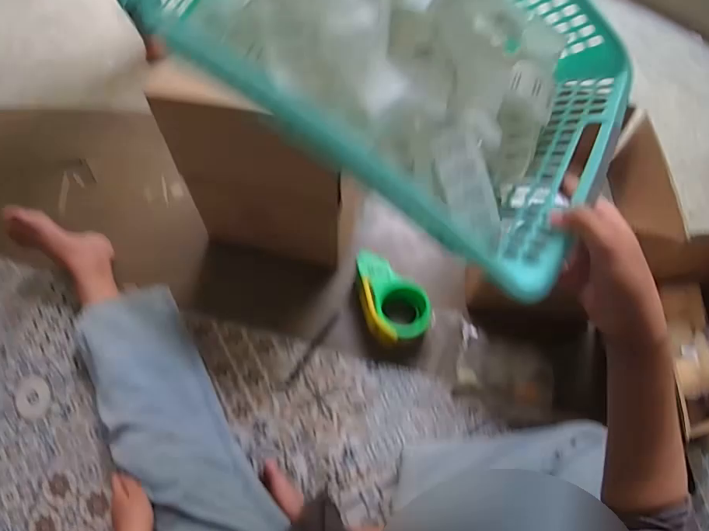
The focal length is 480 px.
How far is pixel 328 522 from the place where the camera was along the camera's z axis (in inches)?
21.24

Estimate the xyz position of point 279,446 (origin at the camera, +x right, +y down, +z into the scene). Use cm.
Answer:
(-10.1, 25.6, 63.5)

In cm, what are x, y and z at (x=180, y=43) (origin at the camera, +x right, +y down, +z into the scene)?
(-10.4, -14.6, 26.9)

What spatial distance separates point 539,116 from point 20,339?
83.9 cm

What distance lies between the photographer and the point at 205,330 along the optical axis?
0.710 meters

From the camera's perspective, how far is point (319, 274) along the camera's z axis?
76.9cm

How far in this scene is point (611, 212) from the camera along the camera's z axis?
305 mm

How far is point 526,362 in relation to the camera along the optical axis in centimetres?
69.0

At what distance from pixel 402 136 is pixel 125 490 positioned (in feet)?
1.577

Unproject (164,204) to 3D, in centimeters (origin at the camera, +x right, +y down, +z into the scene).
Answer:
(-34.1, -11.8, 82.3)

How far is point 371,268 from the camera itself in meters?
0.708

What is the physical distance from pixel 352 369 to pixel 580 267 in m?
0.440

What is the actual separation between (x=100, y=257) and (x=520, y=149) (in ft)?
2.121

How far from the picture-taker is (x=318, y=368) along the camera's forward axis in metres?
0.695

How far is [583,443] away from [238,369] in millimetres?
499

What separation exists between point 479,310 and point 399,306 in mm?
129

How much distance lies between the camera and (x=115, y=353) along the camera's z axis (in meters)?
0.589

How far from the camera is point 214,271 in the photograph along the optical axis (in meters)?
0.762
